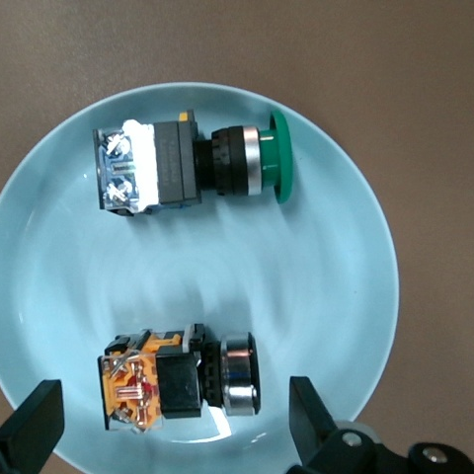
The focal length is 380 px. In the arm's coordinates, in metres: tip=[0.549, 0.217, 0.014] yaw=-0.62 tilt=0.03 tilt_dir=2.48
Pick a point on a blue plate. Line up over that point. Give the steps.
Blue plate: pixel (299, 274)
Where the gripper would land: (178, 385)
Offset right in the image ≈ 0.056 m
Offset up in the image ≈ 0.044 m
Image right, in the arm's axes = (cos(yaw), sin(yaw)) = (cos(-0.62), sin(-0.62)) = (0.814, -0.581)
Image up, in the arm's axes = (-sin(yaw), cos(yaw)) = (0.581, 0.814)
Move = offset right * image right + offset up * image up = 0.056 * (0.814, -0.581) + 0.044 * (0.581, 0.814) = (0.071, 0.003) m
Goal = tip + move = (0.549, 0.217) + (0.071, 0.003) = (0.620, 0.220) m
Length of the move = sqrt(0.071^2 + 0.003^2) = 0.071 m
Lined up before moving (within 0.02 m)? 0.071 >= 0.02, so no
